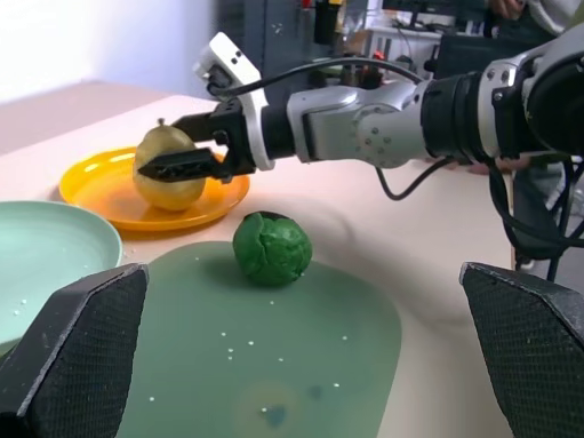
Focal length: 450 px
Q1. Please report the distance between the lens and the surface at column 64, row 261.
A1. Approximately 13.9 inches

Q2. Estimate how far from the lens the surface at column 168, row 197 is.
A2. Approximately 16.6 inches

Q3. Find the depth of the surface at column 68, row 225.
A3. Approximately 15.2 inches

Q4. The surface at column 88, row 431 — depth?
A4. Approximately 2.6 inches

Q5. I'd like to know which is nearer the camera: the surface at column 144, row 189 or the surface at column 270, row 248.
A5. The surface at column 270, row 248

Q6. How distant is the surface at column 168, row 197 from the surface at column 270, row 248?
A6. Approximately 5.6 inches

Q7. Range to the surface at column 201, row 268?
A7. Approximately 14.3 inches

